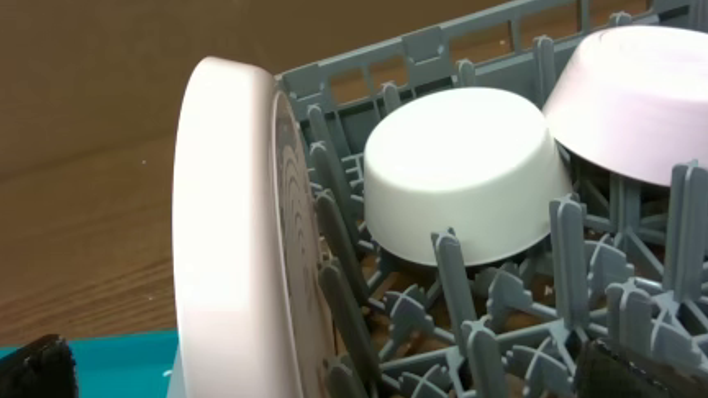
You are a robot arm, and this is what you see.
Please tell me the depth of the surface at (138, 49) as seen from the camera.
About 589 millimeters.

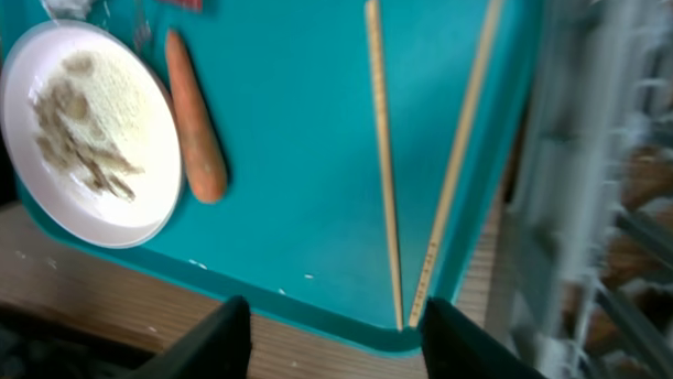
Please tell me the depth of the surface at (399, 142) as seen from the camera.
About 249 millimeters.

